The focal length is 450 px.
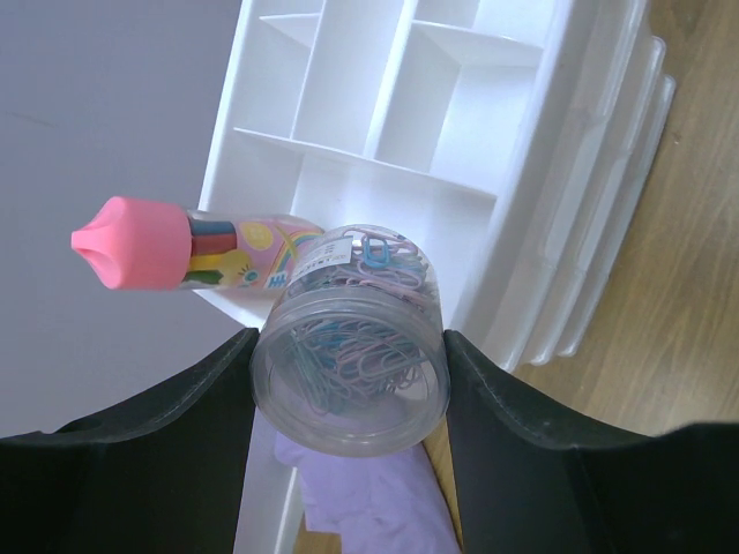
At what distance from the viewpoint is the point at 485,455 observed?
0.084 meters

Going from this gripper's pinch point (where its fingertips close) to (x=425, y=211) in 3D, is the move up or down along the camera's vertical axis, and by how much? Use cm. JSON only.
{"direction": "up", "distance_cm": 5.6}

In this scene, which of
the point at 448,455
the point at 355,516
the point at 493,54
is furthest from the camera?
the point at 355,516

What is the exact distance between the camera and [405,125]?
230 mm

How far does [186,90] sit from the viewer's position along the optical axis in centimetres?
35.6

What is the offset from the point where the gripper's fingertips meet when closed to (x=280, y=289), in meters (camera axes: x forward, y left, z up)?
(0.116, 0.048, 0.015)

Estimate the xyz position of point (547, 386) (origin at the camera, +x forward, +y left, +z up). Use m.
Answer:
(0.396, -0.154, -0.091)

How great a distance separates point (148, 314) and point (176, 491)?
35.0cm

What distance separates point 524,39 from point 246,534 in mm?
619

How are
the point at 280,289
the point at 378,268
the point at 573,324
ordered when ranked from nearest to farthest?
1. the point at 378,268
2. the point at 280,289
3. the point at 573,324

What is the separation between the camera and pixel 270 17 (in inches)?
10.00

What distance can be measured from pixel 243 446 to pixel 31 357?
30.7cm

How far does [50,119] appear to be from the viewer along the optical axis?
0.975ft

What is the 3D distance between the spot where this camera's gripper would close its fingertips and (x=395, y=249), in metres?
0.034

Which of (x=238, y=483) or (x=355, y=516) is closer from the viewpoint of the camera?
(x=238, y=483)

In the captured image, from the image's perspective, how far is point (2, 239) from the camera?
297mm

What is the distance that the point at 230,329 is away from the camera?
0.455 m

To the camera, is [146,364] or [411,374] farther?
[146,364]

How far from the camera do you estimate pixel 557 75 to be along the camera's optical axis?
0.185 meters

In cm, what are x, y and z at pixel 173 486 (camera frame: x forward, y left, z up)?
(7.6, 3.4, -3.4)

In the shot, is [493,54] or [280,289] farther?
[280,289]

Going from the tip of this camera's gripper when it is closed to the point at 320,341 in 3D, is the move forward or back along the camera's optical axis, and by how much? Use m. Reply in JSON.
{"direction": "back", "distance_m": 0.024}

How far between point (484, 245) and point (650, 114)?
0.757ft

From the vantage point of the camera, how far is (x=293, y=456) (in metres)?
0.549

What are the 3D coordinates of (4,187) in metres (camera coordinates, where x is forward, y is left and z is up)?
(0.290, 0.239, 0.062)

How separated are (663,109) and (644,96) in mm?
67

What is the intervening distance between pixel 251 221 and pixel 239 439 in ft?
0.528
